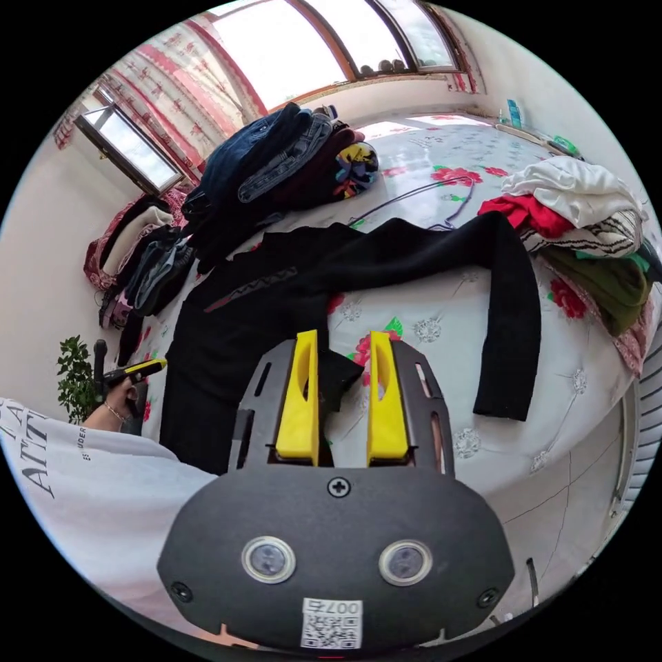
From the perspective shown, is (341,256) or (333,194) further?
(333,194)

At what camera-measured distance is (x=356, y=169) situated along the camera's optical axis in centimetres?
38.9

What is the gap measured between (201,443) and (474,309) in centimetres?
53.3

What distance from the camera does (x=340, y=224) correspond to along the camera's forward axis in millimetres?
379

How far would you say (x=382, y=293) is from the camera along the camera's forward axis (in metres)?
0.291

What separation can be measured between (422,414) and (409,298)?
0.235 m

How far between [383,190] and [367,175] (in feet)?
0.194

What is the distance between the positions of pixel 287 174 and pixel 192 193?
453 mm

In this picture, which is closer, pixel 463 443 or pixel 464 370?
pixel 463 443

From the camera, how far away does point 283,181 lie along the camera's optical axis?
0.428 metres

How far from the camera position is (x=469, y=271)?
24.7 cm

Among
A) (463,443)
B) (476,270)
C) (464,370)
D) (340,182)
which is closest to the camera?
(463,443)

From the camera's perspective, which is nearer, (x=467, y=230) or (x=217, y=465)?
(x=467, y=230)

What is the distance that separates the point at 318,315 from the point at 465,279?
0.240 m

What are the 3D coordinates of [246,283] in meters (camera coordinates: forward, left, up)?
(0.453, 0.216, 0.135)

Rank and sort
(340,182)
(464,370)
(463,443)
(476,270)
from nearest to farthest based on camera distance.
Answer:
(463,443)
(464,370)
(476,270)
(340,182)

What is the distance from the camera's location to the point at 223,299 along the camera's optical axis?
47.3 cm

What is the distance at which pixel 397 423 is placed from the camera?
0.065m

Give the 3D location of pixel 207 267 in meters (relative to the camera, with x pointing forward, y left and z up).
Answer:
(0.608, 0.461, 0.256)

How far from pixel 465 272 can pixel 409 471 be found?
308mm

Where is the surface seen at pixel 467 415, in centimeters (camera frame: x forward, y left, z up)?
(17.8, -15.6, -9.1)

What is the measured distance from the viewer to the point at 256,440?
6.1 cm

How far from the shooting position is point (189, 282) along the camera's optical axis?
692mm
